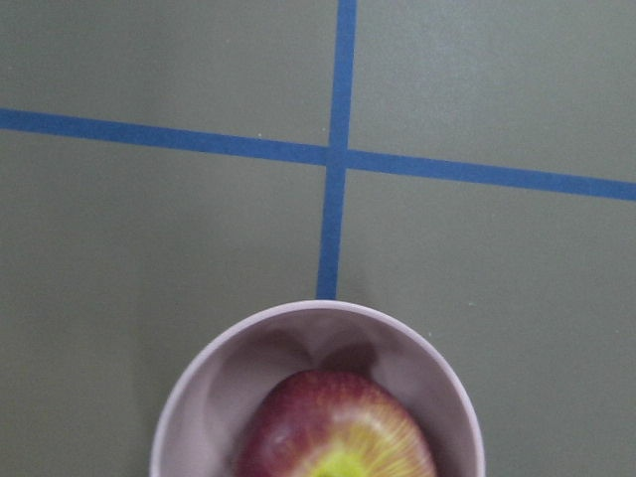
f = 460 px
- Determine whether point <118, 157> is located at a distance greater than 50 centimetres from the camera. Reply YES or NO.
- NO
- Point <494, 100> is how far from point <383, 43>? Reply in plain English.
- In the real scene, point <383, 43> and point <494, 100> are separated by 7.0 centimetres, point to point.
- From point <377, 233>, how far is point <118, 157>? Reply in plain English.
- Straight-line distance, point <377, 233> to point <118, 157>: 14.0 centimetres.
- From this vantage point, how far off is point <377, 233>? Reply in plain English.
- The distance between the lens and point <377, 233> is 24.5 centimetres.
- I'd like the distance from the camera to point <494, 100>. Reply in plain English.
- From the viewpoint of this photo, point <494, 100> is 25.9 centimetres away.
- dist point <97, 19> to point <307, 343>? Reply in plain English.
- Between point <97, 19> and point <307, 343>, the distance is 20.3 centimetres.
